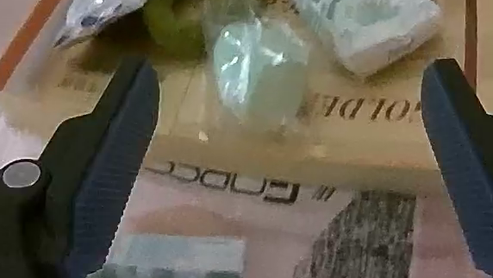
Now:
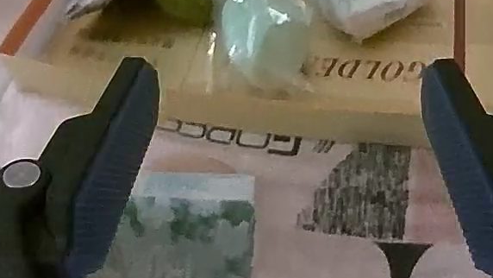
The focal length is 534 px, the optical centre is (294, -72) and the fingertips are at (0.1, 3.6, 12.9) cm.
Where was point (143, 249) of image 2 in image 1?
out of view
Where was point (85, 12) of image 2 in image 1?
[74, 43]
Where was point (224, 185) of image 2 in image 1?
[211, 252]
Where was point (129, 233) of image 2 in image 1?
out of view
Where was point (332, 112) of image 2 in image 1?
[332, 155]
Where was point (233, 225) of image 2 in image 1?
out of view
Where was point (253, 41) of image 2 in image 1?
[246, 83]
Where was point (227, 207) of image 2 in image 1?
out of view
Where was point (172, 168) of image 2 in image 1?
[157, 229]
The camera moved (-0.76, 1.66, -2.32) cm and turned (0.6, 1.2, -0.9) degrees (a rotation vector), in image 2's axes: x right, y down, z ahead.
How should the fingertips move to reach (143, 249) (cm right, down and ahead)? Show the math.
Same point in image 1: out of view, so can't triangulate
Depth ≈ 16.0 cm
Right of the camera ≈ -5.4 cm
Down from the camera ≈ 11.4 cm
From the fingertips = (right, down, depth) - fingertips = (-5.4, 11.4, 16.0) - (0.1, 3.6, 12.9) = (-5.5, 7.8, 3.1) cm
Is that point where the fingertips would close? no
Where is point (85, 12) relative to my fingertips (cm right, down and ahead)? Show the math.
Same point in image 1: (74, 43)
Lens distortion: too large to triangulate
Depth ≈ 31.8 cm
Right of the camera ≈ -13.2 cm
Down from the camera ≈ 5.3 cm
From the fingertips = (right, down, depth) - fingertips = (-13.2, 5.3, 31.8) - (0.1, 3.6, 12.9) = (-13.3, 1.7, 18.9) cm
Is that point where the fingertips would close? no
